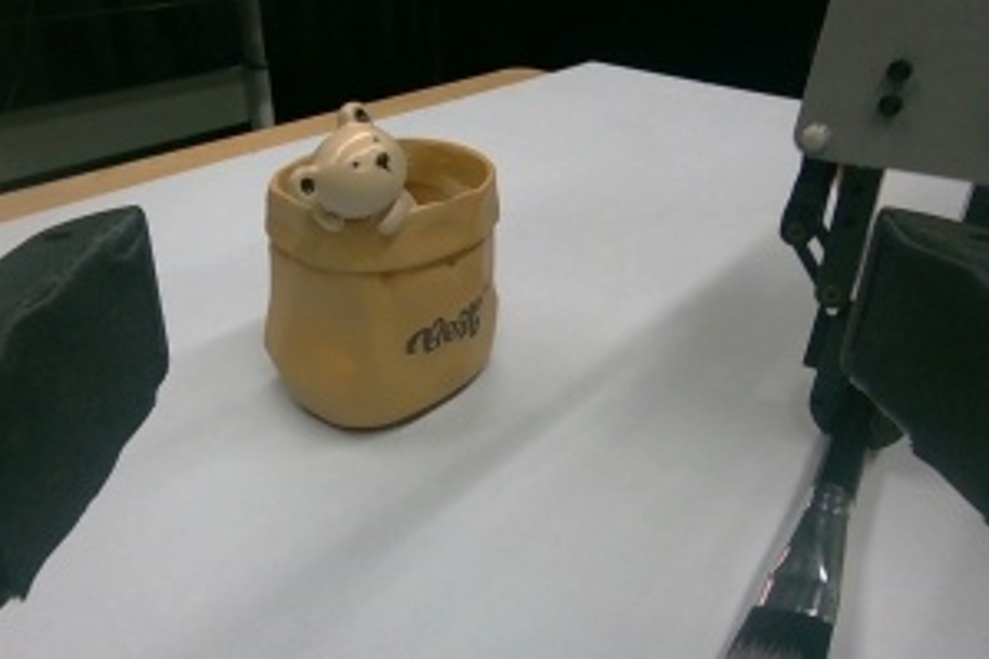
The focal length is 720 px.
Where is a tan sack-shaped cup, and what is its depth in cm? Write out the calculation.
Location: (385, 283)
Endpoints: (269, 266), (491, 266)
Span in the image = 491 - 269 = 222 px
Physical span ~ 7.4 cm
Distance = focal length * physical span / span in the image = 720 * 7.4 / 222 = 24.0 cm
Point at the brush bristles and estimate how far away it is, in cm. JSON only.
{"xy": [785, 614], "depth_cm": 17.3}
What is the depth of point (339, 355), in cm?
23.1
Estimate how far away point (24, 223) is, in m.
0.396
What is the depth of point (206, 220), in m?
0.398
